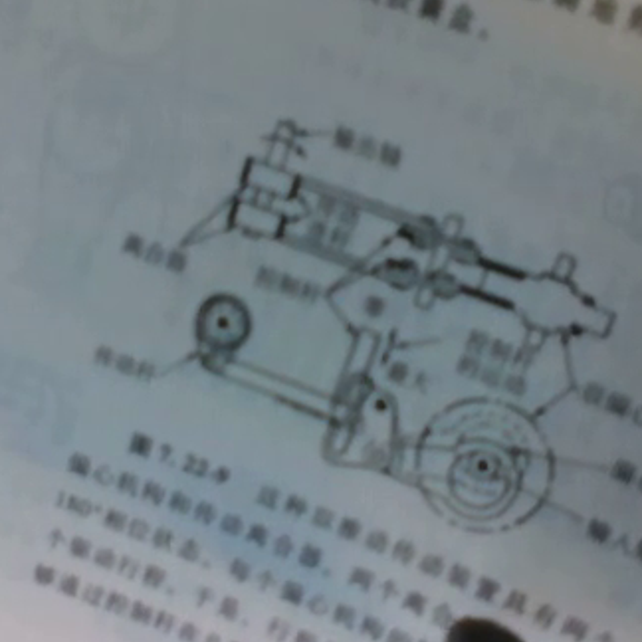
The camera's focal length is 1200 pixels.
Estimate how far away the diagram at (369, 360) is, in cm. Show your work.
Real span ≈ 3.0 cm
Edge pixels: (323, 456), (437, 220)
Span in the image = √((437 - 323)² + (456 - 220)²) = 262 px
Distance = focal length · real span / span in the image = 1200 · 3.0 / 262 = 13.7 cm
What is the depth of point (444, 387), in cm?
13.8
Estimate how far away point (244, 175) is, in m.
0.139
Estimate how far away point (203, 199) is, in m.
0.140
